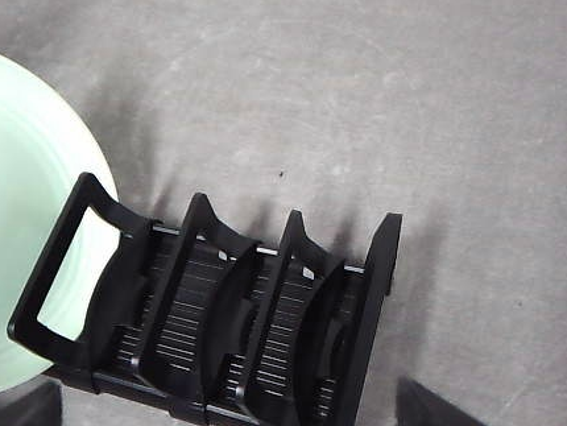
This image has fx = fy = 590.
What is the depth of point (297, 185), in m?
0.41
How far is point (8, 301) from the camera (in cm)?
35.5
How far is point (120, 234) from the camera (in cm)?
38.0
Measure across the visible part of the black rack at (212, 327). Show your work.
Actual size: about 17.8 cm
Edges: (35, 267), (372, 342)
Size in pixels = sqrt((372 - 35)^2 + (342 - 267)^2) = 345 px
